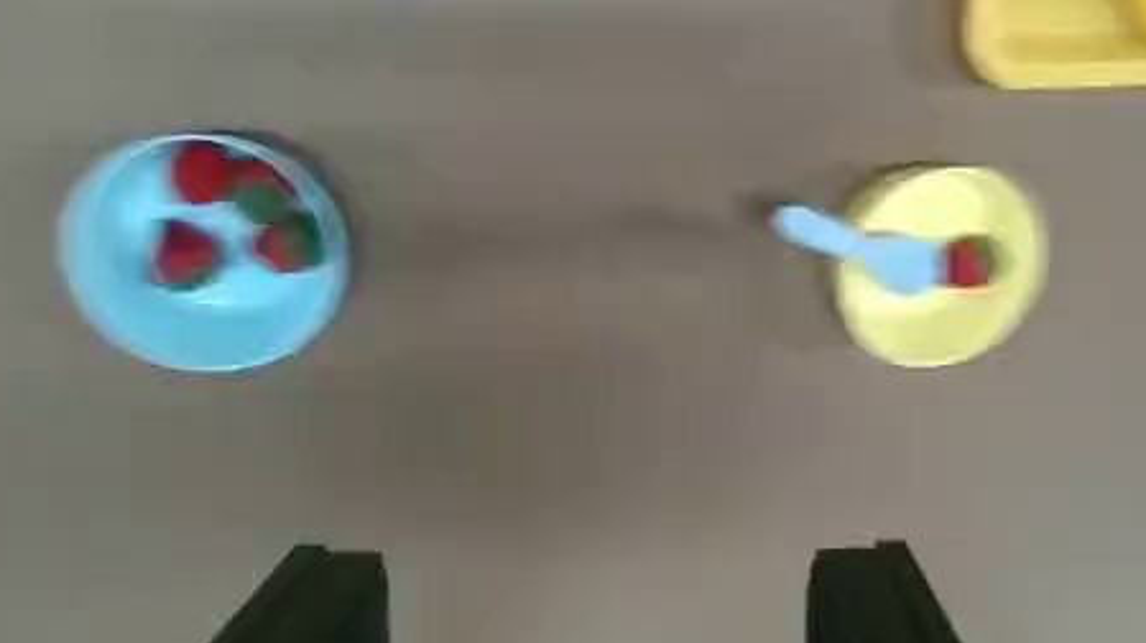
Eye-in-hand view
> Is the strawberry seen at (187, 256) more than 1 cm wide, edge to edge?
(A) No
(B) Yes
B
> In this picture, how far from the camera is the blue bowl seen at (248, 317)?
(A) 12.8 cm
(B) 50.2 cm
(C) 25.3 cm
(D) 6.5 cm
B
> Range to the strawberry seen at (187, 256)?
(A) 46.8 cm
(B) 24.4 cm
A
